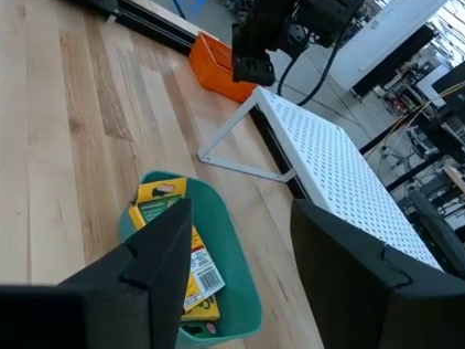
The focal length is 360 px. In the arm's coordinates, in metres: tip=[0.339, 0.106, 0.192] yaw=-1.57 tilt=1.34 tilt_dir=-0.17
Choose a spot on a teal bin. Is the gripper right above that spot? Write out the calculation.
Teal bin: at (238, 325)
Going straight down, the gripper lands: below the picture
Offset right in the picture ≈ 0.150 m
Offset up in the picture ≈ 0.085 m
Picture right, in the arm's axes = (cos(yaw), sin(yaw)) = (cos(-1.57), sin(-1.57)) = (0.001, -1.000)
Picture up, in the arm's axes = (-sin(yaw), cos(yaw)) = (1.000, 0.001)
Move = offset right × picture right + offset up × picture up = 0.150 × (0.001, -1.000) + 0.085 × (1.000, 0.001) = (0.085, -0.150) m
New position = tip + move = (0.339, 0.106) + (0.085, -0.150) = (0.424, -0.044) m
Length of the move = √(0.085² + (-0.150)²) = 0.172 m
Lined up (within 0.02 m)? 0.172 ≥ 0.02, so no
